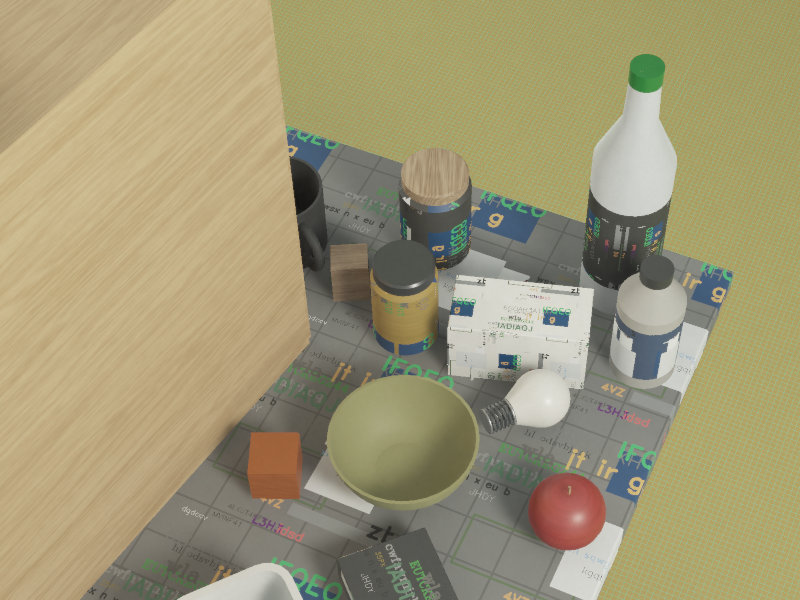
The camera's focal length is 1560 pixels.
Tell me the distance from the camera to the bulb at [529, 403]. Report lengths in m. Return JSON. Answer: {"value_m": 1.42}
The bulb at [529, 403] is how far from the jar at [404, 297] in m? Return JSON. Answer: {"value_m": 0.15}
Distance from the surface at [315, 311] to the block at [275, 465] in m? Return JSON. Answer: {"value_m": 0.21}
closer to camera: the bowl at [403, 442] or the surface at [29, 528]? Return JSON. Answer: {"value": "surface at [29, 528]"}
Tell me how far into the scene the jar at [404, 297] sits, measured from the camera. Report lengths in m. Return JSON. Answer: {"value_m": 1.44}
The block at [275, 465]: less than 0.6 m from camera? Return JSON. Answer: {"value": false}
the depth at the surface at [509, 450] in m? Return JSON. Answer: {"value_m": 1.45}
